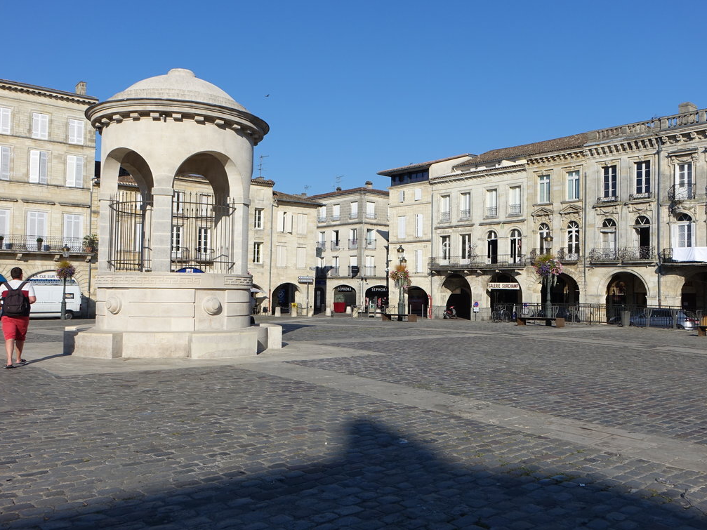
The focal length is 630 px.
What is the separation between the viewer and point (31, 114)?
143 feet

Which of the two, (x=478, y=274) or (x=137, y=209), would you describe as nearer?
(x=137, y=209)

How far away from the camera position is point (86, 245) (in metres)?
43.8

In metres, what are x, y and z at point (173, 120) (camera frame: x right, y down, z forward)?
(-3.96, -3.18, 14.07)

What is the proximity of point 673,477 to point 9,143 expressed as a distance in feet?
151

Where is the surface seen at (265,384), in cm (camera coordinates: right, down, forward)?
(-141, 193, 1028)

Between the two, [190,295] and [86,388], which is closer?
[86,388]

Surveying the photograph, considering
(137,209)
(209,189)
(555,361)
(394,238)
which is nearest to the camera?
(555,361)

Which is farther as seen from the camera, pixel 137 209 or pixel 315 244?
pixel 315 244

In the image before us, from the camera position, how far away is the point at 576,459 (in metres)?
6.03

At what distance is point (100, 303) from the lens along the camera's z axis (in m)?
14.4

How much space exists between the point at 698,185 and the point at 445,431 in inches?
1363

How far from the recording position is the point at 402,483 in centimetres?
527

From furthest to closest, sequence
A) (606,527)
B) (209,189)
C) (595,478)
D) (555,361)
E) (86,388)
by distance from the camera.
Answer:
(209,189)
(555,361)
(86,388)
(595,478)
(606,527)

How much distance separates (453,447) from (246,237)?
998 centimetres

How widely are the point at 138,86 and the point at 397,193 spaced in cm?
4133

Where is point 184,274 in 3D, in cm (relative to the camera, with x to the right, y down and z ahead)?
(-360, 21, 1364)

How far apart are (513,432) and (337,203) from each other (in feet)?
196

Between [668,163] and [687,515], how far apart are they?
122 ft

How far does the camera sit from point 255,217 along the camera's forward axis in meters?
52.2

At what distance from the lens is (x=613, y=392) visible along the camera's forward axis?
10.2 meters

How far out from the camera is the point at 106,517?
4.41m

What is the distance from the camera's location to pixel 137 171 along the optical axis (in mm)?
16567
